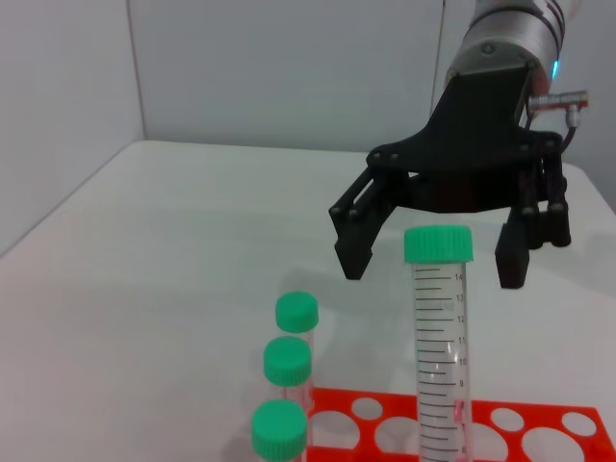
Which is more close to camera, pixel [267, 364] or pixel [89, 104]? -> pixel [267, 364]
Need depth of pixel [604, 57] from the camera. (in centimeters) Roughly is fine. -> 70
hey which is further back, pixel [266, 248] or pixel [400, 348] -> pixel [266, 248]
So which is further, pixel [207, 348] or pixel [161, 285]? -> pixel [161, 285]
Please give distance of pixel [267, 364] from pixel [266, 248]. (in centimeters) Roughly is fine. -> 31
